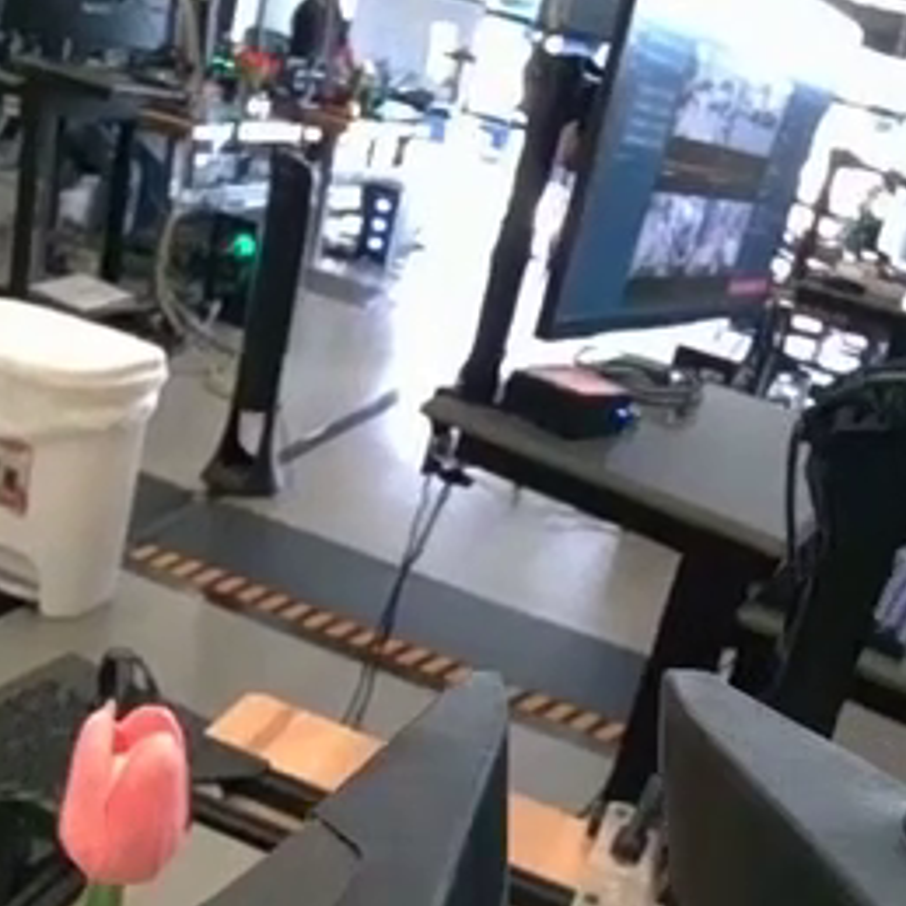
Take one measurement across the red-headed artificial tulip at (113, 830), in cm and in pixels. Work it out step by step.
Real size ≈ 3.0 cm
Opposite edges: (61, 830), (187, 830)
Size in pixels = 187 − 61 = 126 px
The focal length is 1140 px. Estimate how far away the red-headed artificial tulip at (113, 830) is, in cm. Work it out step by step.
Depth = focal length × real size / size in pixels = 1140 × 3.0 / 126 = 27.1 cm
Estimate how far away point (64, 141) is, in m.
4.35
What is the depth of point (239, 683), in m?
2.47
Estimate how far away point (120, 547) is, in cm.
266.9
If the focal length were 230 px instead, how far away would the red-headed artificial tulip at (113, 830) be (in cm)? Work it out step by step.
Depth = focal length × real size / size in pixels = 230 × 3.0 / 126 = 5.5 cm
